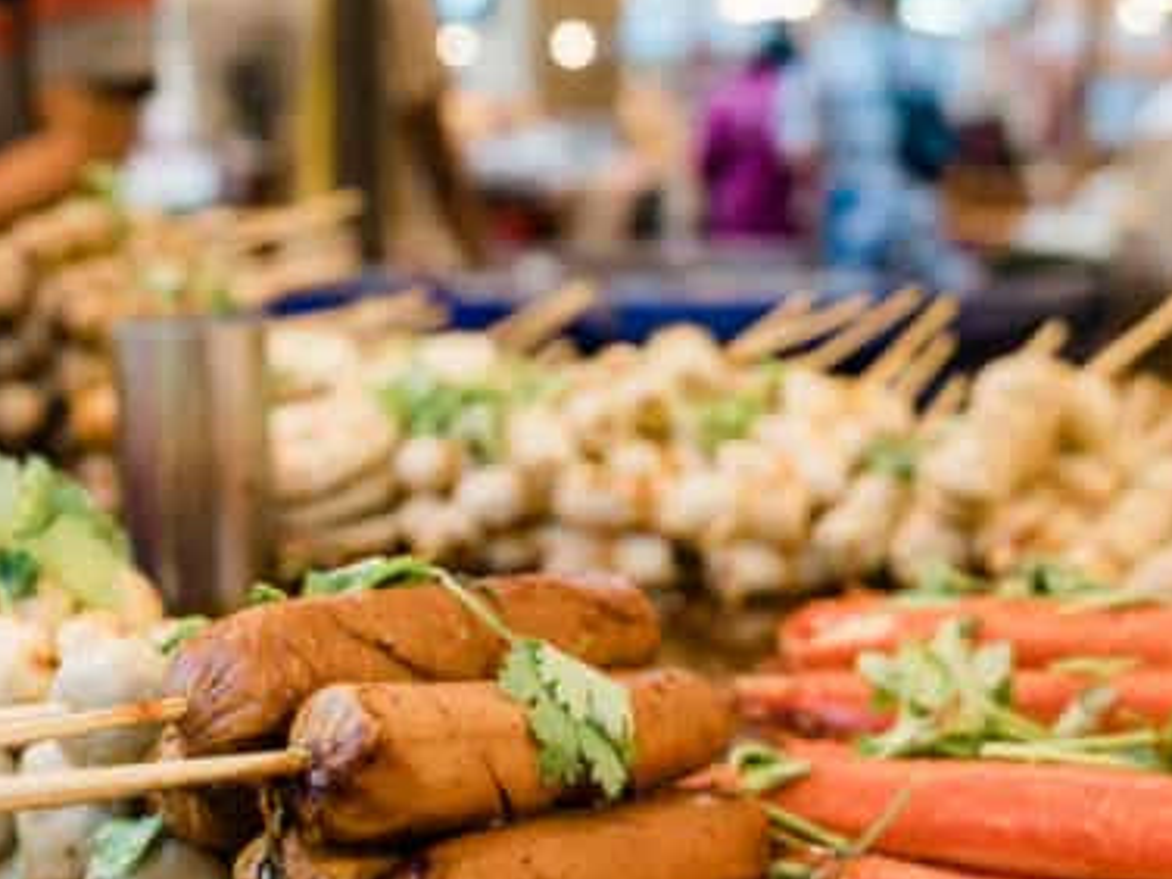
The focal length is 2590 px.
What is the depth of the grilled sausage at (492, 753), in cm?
78.0
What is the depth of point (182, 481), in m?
1.050
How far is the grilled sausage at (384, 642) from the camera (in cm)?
82.0
